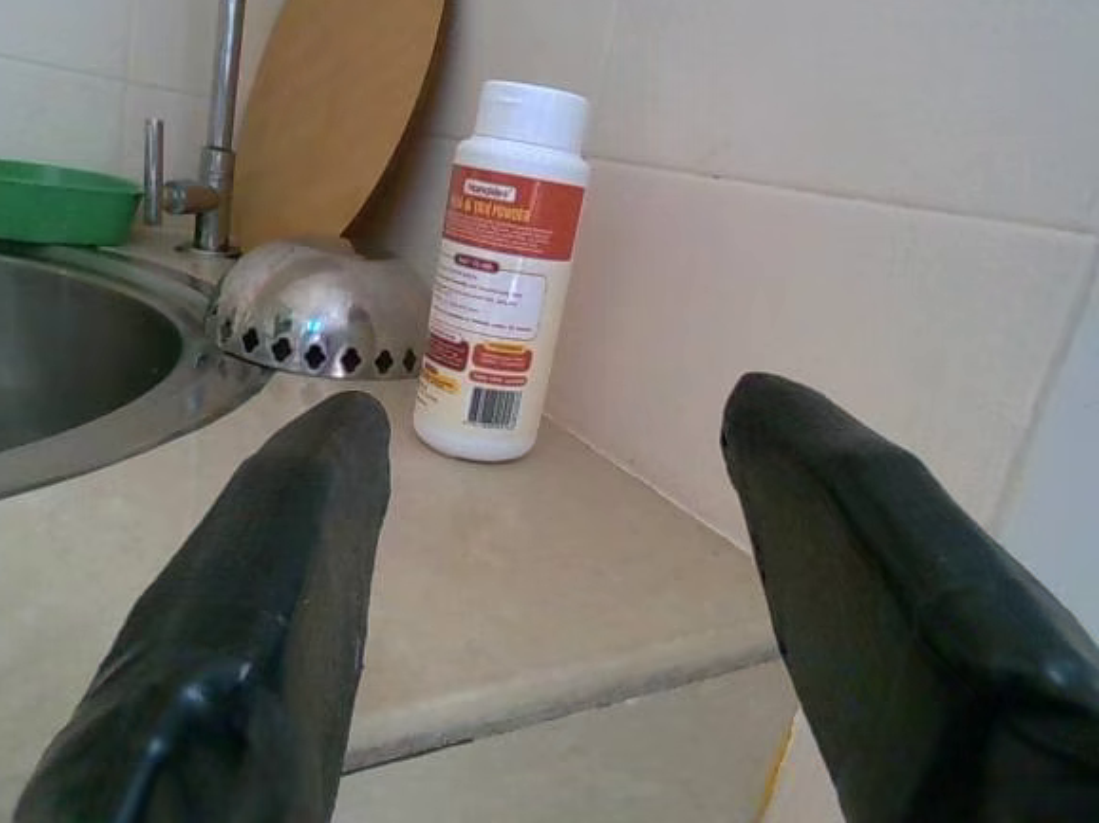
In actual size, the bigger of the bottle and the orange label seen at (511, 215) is the bottle.
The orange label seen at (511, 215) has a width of 2.7cm.
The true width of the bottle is 4.8cm.
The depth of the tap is 56.8cm.
